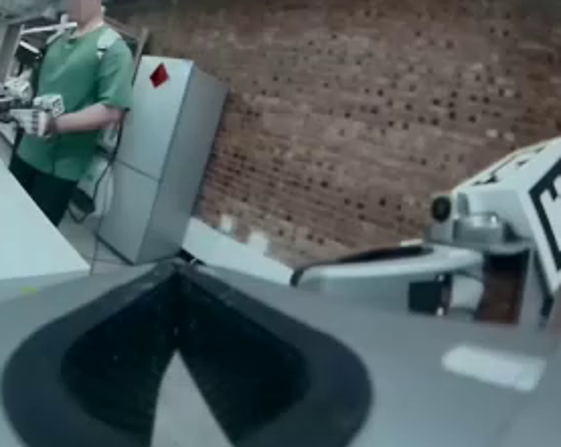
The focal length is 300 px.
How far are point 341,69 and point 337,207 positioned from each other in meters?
0.858

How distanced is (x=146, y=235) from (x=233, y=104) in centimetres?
117.9

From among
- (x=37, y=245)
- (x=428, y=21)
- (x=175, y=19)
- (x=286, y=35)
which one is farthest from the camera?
(x=175, y=19)

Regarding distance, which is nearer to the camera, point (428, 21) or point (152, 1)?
point (428, 21)

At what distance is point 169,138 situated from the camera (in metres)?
1.876

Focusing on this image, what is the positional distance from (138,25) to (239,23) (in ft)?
4.645

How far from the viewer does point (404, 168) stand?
1.781 metres

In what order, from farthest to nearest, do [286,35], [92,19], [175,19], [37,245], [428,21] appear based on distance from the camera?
1. [175,19]
2. [286,35]
3. [428,21]
4. [92,19]
5. [37,245]

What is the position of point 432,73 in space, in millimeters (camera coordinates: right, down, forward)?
(922, -775, 1650)

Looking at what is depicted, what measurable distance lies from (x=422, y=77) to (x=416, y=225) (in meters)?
0.818

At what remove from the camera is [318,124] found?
6.375 ft

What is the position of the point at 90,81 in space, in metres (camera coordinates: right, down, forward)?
(-0.712, -0.518, 0.916)

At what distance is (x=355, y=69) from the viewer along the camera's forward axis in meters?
1.812

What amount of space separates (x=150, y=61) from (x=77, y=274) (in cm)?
189.5

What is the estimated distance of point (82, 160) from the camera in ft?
3.471

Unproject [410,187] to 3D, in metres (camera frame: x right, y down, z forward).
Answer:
(0.725, -0.172, 1.778)

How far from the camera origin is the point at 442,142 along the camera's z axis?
1.685 meters

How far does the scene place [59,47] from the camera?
855 millimetres

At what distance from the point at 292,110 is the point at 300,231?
0.792m

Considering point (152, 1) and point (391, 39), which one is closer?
point (391, 39)

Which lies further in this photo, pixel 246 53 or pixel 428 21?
pixel 246 53

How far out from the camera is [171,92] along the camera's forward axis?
1845mm

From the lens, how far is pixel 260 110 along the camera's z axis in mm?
2086
